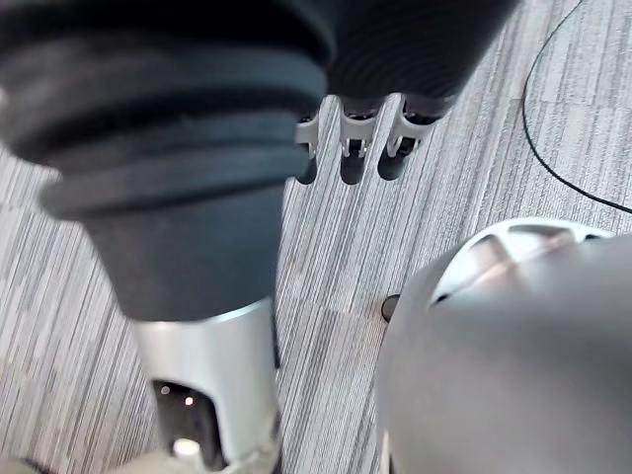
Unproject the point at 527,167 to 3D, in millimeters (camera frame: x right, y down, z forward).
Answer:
(403, -147, 545)

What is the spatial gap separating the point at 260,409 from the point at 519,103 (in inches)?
28.40

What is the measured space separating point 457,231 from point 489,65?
361mm

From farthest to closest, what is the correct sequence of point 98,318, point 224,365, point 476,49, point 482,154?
point 98,318 > point 482,154 > point 224,365 > point 476,49

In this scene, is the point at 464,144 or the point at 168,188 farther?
the point at 464,144

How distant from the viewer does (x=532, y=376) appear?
0.12 m

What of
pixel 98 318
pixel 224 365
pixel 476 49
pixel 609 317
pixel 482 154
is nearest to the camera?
pixel 476 49

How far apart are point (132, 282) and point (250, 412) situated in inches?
2.08

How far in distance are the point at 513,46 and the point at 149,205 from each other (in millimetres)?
810

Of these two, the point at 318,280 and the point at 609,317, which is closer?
the point at 609,317

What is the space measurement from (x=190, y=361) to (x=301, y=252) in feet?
1.91

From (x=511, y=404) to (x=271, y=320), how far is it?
11.5 centimetres

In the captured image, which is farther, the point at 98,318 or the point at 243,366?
the point at 98,318

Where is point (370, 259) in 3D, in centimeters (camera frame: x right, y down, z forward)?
(12.9, 2.4, 60.8)

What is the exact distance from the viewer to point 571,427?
0.10 m

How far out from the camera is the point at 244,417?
92 millimetres

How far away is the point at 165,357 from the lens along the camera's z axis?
8.6 centimetres

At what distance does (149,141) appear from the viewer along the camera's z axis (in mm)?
61

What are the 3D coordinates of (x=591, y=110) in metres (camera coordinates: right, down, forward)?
(0.510, -0.247, 0.527)

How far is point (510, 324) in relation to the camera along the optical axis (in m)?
0.15

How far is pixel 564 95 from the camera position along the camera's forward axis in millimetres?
548

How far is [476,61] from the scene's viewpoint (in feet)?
0.21

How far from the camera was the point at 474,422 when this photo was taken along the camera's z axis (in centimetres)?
13.4
